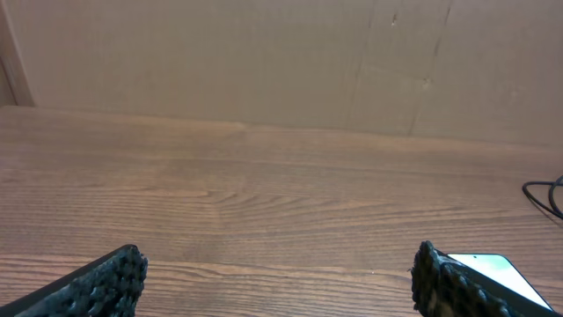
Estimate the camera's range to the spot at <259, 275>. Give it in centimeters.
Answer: 28.8 cm
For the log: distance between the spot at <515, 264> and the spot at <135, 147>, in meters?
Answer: 0.565 m
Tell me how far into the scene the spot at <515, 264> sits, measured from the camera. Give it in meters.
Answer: 0.329 m
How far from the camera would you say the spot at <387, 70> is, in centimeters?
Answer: 57.4 cm
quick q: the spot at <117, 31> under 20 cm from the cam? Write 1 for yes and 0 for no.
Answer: 0
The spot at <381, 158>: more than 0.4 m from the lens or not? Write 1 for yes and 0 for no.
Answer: 1
